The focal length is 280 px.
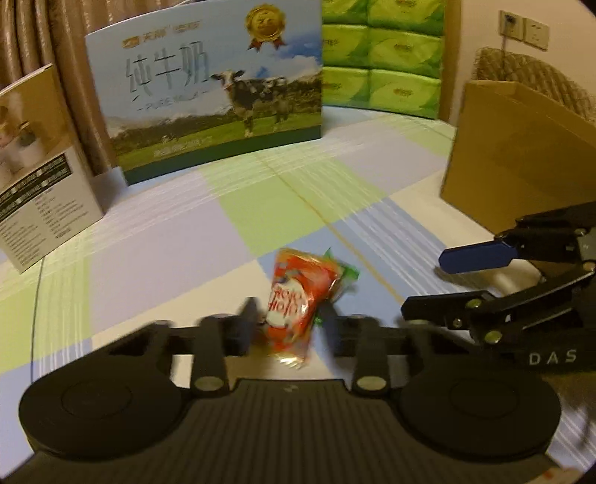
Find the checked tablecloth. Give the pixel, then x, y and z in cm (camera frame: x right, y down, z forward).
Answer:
(167,253), at (-10.4, 1.4, 21.9)

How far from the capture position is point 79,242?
0.232m

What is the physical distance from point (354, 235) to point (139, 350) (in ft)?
0.614

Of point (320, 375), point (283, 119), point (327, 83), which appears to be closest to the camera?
point (320, 375)

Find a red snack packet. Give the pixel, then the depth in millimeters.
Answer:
[298,302], 145 millimeters

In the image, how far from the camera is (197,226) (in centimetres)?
24.2

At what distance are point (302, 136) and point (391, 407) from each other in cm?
34.9

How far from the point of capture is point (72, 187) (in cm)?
21.7

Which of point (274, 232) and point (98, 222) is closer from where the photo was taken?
point (274, 232)

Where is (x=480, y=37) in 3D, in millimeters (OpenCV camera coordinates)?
(598, -631, 545)

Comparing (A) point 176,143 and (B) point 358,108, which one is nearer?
(A) point 176,143

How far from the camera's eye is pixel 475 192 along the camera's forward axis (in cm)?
22.1

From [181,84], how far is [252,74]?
81mm

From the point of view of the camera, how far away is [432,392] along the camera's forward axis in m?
0.052

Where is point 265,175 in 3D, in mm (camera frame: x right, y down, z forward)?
(-28, -69, 301)

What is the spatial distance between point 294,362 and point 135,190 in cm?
26.9

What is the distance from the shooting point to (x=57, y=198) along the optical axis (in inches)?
8.15

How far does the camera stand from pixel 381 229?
9.08 inches

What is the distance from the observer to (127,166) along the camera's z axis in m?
0.287
